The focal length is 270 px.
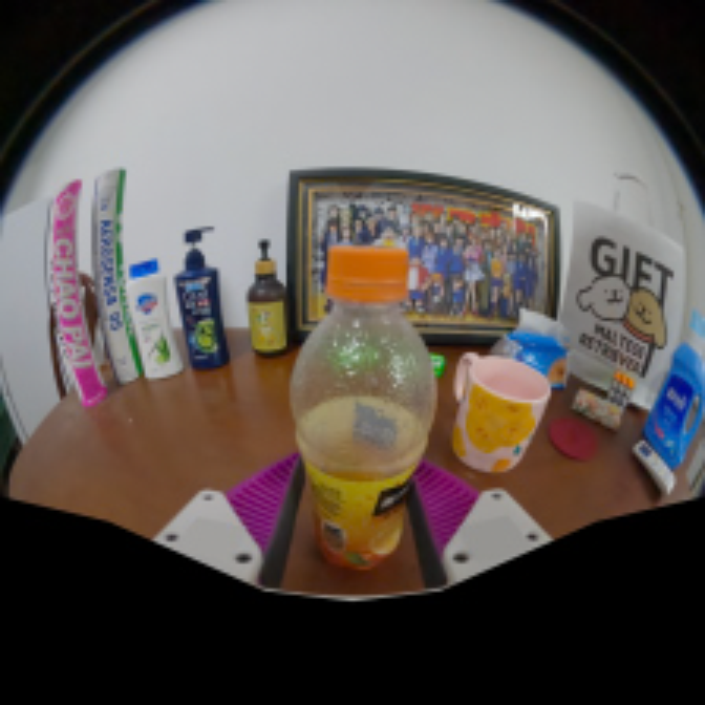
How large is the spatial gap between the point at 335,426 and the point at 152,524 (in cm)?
23.7

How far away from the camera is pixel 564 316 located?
0.43 m

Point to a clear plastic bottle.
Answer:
(363, 410)

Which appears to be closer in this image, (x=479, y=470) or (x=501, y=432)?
(x=501, y=432)

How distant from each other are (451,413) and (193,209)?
0.70 m

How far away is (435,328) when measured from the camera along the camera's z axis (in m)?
0.54

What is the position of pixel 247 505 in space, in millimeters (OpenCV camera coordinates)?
(-43, 62, 91)

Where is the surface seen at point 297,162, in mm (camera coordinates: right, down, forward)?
(-125, -415, 490)

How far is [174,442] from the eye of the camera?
0.27 metres

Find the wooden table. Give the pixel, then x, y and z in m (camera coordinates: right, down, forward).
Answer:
(158, 457), at (-0.229, 0.125, 0.242)

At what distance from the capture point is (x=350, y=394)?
8.9 centimetres

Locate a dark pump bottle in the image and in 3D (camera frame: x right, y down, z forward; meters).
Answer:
[203, 306], at (-0.245, -0.071, 0.394)

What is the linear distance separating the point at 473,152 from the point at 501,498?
0.68 metres

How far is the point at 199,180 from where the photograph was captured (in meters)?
0.49

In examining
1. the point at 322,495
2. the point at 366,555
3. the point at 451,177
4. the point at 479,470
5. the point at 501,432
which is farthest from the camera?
the point at 451,177

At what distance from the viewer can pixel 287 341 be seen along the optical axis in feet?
1.65

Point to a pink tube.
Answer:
(70, 291)

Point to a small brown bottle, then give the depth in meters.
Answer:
(269, 306), 0.447 meters

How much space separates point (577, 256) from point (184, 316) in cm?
73.2

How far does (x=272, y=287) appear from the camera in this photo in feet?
1.46

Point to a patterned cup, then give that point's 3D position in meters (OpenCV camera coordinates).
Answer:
(498, 410), at (0.130, 0.054, 0.218)

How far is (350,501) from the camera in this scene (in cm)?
10.7

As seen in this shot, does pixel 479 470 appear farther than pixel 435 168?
No
